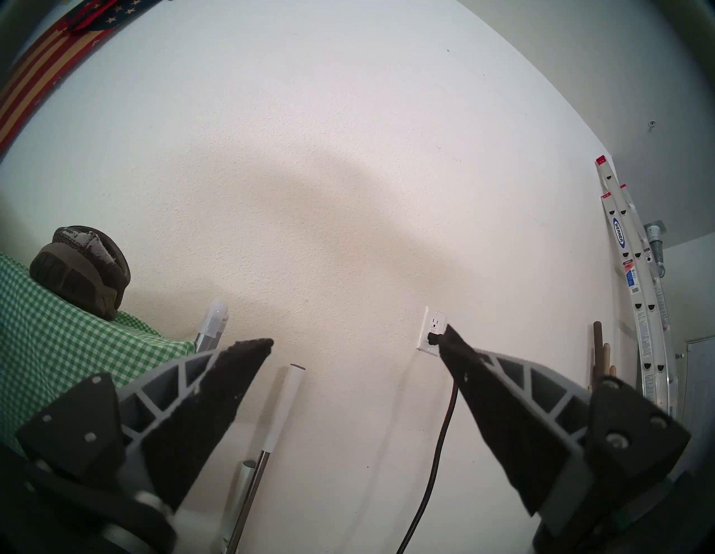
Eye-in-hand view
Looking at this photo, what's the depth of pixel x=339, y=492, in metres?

0.505 m

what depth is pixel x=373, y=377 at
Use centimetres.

59.5 cm

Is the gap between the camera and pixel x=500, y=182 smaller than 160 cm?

yes

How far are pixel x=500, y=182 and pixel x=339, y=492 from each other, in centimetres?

108.4 cm

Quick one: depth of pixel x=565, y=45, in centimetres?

129.7 cm

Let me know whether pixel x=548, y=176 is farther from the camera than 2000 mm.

no

